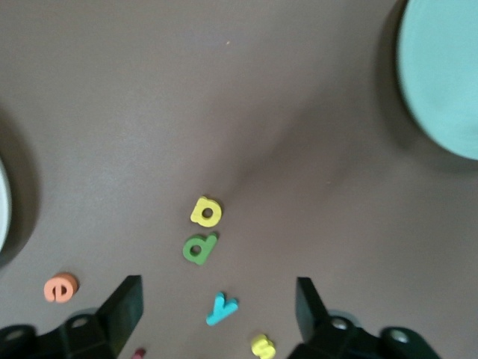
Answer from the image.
(1) What's the spacing between the jaw tips and the blue plate at (437, 50)?
Solution: The distance from the fingertips to the blue plate at (437, 50) is 10.6 inches.
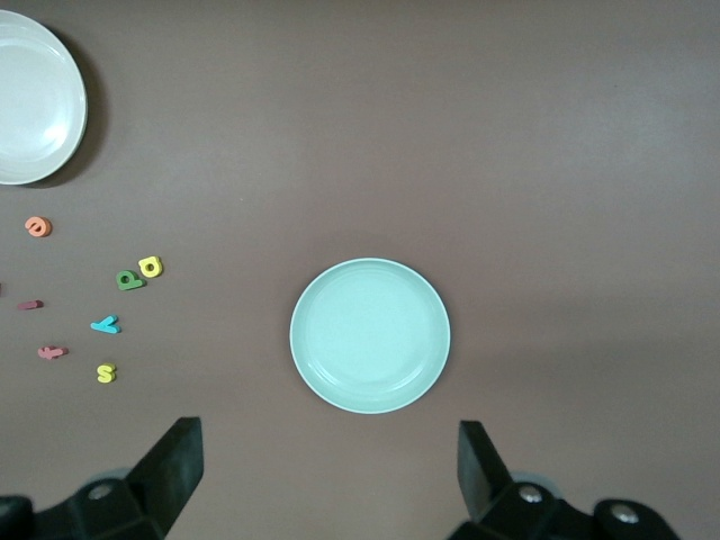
(2) What's the spacing between the jaw tips and the blue plate at (371, 325)?
Solution: The distance from the fingertips to the blue plate at (371, 325) is 15.4 inches.
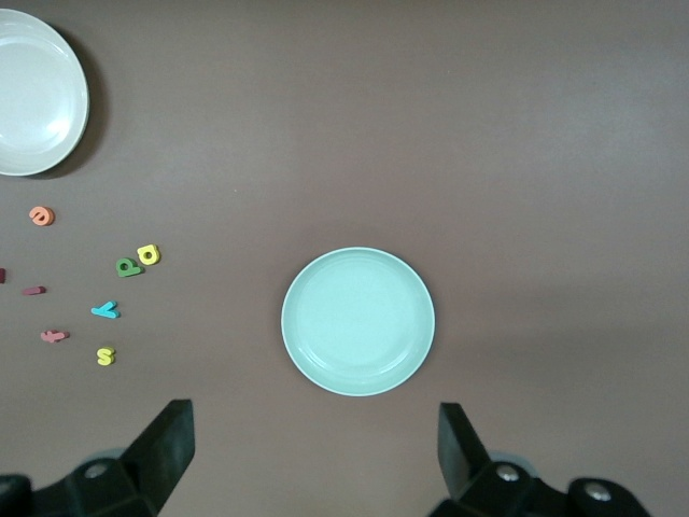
(3) What's the spacing between the jaw tips and the blue plate at (357, 309)?
Solution: The distance from the fingertips to the blue plate at (357, 309) is 15.4 inches.
